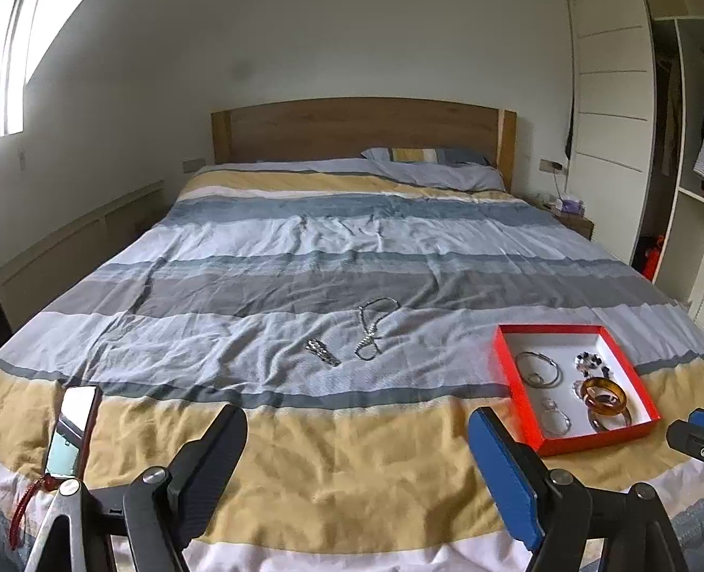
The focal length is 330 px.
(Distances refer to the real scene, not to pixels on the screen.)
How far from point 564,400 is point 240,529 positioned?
413 mm

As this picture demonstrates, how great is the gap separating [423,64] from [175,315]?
1.906 metres

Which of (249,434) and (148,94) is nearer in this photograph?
(249,434)

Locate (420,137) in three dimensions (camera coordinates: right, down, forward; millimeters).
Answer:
(395, -888, 1763)

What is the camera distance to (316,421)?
1.107ft

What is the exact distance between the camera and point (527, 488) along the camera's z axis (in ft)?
0.199

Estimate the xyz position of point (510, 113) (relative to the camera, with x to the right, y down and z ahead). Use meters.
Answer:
(0.960, -1.092, 1.636)

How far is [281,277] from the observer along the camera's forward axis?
25.79 inches

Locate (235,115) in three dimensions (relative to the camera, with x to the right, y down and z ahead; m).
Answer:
(-0.705, -1.063, 1.714)

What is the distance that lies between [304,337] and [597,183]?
2.056 metres

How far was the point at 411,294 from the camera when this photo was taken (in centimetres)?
58.3

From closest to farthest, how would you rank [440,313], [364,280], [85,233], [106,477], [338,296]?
[106,477] → [440,313] → [338,296] → [364,280] → [85,233]

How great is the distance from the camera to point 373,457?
11.47 inches

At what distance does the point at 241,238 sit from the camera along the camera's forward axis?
0.886 meters

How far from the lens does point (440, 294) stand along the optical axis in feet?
1.912

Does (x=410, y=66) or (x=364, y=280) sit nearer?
(x=364, y=280)

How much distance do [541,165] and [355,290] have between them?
1968mm

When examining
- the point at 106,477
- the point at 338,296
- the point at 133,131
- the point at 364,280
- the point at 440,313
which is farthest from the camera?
the point at 133,131

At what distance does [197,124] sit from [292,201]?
1146 millimetres

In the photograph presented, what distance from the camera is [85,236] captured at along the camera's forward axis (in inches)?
48.14

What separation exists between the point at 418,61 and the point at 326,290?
174.9 cm

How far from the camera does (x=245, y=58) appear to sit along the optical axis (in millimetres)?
1571
